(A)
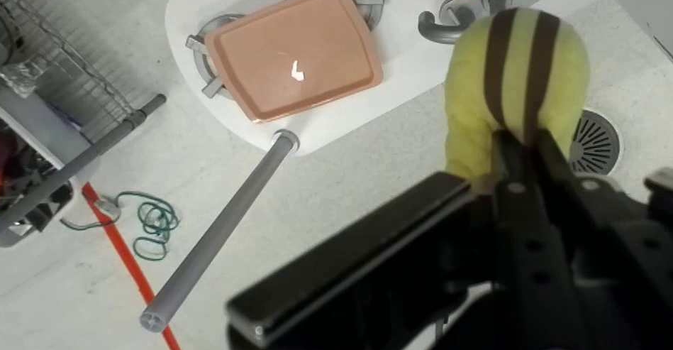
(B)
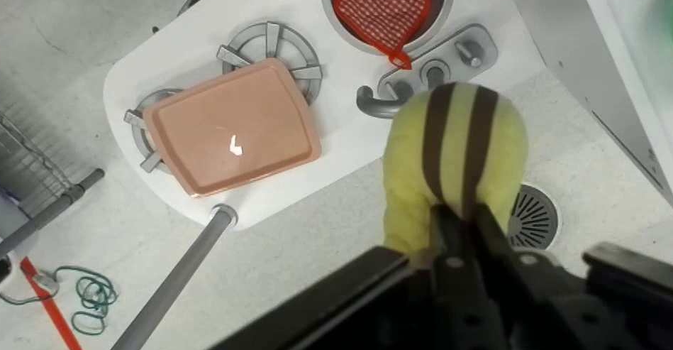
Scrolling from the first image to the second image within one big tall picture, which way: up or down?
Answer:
up
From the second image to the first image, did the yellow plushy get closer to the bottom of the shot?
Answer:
no
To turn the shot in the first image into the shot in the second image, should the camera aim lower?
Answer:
no
